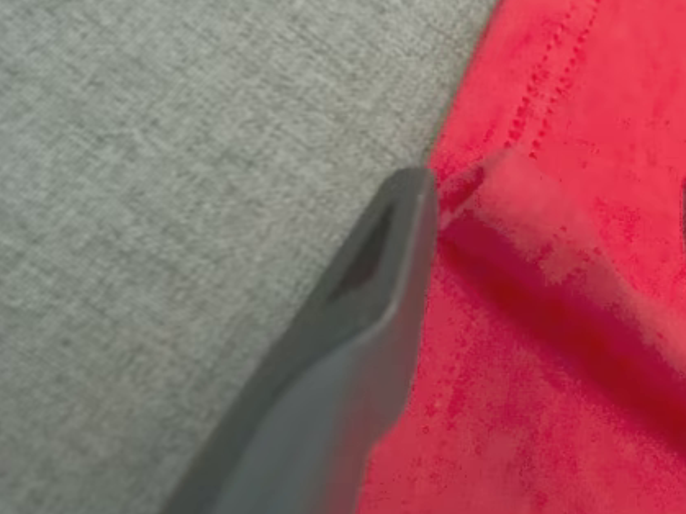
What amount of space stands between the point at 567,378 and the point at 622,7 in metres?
0.07

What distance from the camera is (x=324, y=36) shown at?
0.441 feet

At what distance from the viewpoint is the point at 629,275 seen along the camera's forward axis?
0.444 feet

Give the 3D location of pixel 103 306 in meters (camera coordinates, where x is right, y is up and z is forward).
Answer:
(-0.032, -0.006, 0.122)

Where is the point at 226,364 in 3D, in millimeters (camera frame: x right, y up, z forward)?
(-16, -15, 124)

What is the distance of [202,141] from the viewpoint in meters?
0.13

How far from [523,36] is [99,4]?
0.227 ft

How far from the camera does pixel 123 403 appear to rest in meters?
0.12

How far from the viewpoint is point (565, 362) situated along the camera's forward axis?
132mm

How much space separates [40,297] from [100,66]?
34 mm

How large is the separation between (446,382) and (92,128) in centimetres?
6.4

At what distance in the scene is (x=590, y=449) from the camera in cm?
13.1

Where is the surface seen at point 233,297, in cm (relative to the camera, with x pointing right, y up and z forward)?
(-1.5, -0.5, 12.5)

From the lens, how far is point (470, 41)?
0.459 feet

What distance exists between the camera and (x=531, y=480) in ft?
0.42

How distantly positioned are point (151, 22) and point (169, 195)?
0.091 feet

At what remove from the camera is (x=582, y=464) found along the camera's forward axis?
130 millimetres

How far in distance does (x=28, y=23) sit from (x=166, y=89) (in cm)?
2.1
